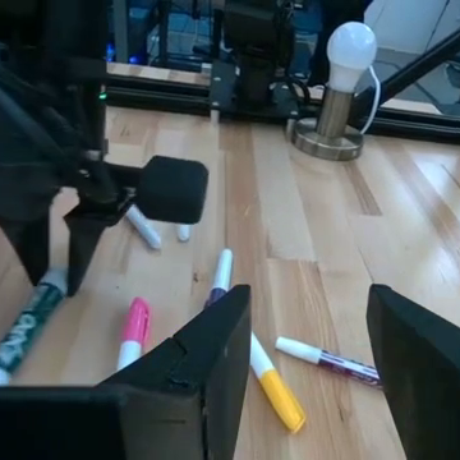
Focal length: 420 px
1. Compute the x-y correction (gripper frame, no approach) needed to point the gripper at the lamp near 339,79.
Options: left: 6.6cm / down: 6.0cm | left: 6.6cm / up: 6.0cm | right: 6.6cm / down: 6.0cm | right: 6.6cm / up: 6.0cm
right: 6.6cm / up: 6.0cm
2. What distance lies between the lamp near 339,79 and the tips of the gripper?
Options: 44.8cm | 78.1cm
44.8cm
